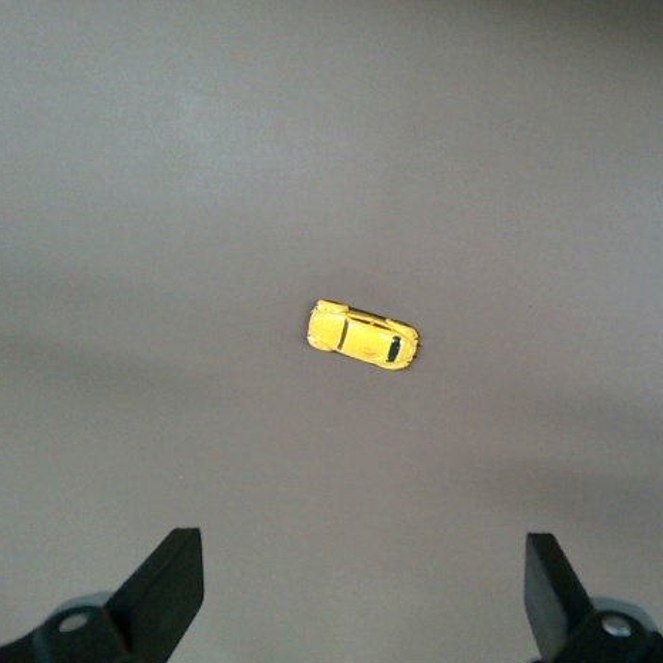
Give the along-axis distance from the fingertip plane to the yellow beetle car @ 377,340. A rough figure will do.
14 in along the approach axis.
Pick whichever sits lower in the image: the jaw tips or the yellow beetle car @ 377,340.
In the image, the jaw tips appear lower than the yellow beetle car @ 377,340.
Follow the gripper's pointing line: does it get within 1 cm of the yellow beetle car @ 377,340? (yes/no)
No
